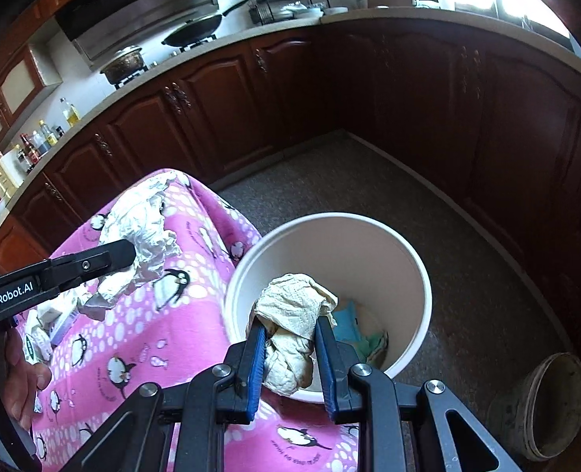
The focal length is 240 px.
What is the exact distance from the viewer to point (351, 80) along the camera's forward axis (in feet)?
3.381

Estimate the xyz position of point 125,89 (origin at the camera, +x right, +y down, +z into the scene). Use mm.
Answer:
(-729, -691, 761)

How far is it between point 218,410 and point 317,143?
1502 mm

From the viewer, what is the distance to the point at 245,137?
1.217 m

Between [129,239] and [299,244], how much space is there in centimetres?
28.9

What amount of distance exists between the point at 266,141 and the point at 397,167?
28.04 inches

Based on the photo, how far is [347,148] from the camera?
4.452 ft

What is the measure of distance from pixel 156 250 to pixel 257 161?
1268mm

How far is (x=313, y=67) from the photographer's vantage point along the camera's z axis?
1079 mm

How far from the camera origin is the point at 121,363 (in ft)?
0.630

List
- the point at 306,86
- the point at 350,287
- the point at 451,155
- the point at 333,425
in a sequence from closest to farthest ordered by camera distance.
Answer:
the point at 333,425 < the point at 350,287 < the point at 451,155 < the point at 306,86

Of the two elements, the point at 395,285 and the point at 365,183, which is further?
the point at 365,183

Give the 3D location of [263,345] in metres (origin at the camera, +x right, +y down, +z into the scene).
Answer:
(-0.012, 0.048, 0.100)

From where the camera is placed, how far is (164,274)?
0.839ft

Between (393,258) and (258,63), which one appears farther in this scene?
(258,63)

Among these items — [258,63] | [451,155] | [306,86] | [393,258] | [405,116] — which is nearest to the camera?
[393,258]

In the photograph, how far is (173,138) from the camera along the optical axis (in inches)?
40.99

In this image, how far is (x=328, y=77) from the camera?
3.772 feet

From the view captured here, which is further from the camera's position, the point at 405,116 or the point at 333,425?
the point at 405,116

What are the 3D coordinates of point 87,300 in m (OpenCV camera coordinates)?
(-0.130, 0.037, 0.111)

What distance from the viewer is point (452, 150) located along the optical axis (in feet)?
2.374

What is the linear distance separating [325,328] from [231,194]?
1.301 metres

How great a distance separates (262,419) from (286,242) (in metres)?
0.269
